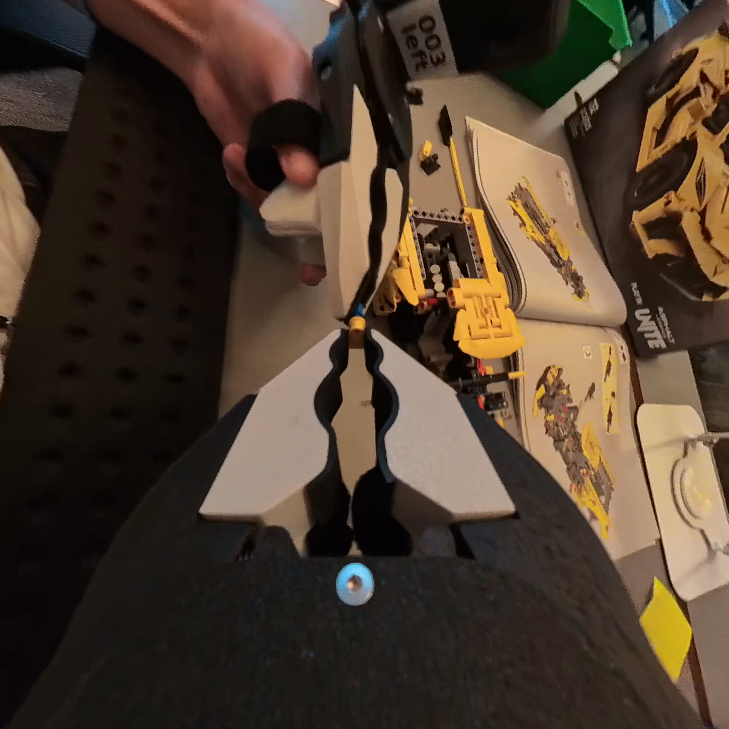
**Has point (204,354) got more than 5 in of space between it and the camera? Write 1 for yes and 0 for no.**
1

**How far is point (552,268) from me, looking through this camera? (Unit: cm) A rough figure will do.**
It's roughly 37 cm from the lens.

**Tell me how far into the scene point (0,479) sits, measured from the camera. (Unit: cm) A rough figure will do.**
It's roughly 14 cm from the lens.

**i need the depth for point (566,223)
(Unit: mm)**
I'd estimate 432 mm.

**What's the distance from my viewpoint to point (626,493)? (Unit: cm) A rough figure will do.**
Point (626,493) sits about 36 cm away.

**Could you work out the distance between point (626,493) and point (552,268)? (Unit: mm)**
I get 271 mm.

